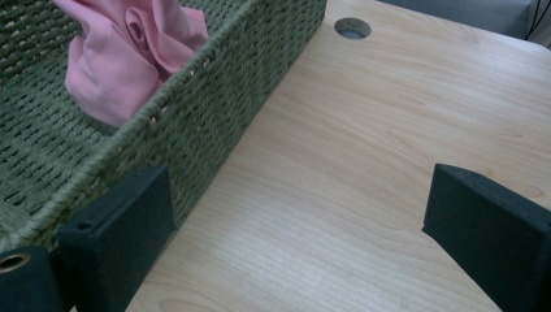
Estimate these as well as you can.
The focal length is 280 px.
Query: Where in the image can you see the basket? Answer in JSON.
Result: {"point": [215, 83]}
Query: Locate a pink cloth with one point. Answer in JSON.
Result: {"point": [129, 52]}
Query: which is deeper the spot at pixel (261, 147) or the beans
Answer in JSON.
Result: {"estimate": null}
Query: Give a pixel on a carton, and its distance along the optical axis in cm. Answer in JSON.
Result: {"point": null, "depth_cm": null}
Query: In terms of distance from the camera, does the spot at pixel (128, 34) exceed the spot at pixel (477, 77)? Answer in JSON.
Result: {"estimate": false}
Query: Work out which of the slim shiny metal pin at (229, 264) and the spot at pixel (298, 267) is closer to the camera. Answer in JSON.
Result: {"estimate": null}
